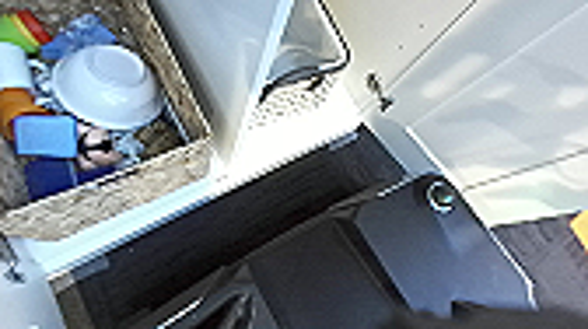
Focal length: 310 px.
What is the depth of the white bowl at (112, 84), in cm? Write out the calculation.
Real size ≈ 14.7 cm
Edges: (80, 117), (139, 58)
Apparent size = sqrt((139 - 80)^2 + (117 - 58)^2) = 83 px
Depth = focal length * real size / apparent size = 310 * 14.7 / 83 = 54.9 cm
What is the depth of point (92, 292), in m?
0.626
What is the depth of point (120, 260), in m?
0.658
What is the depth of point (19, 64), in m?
0.555
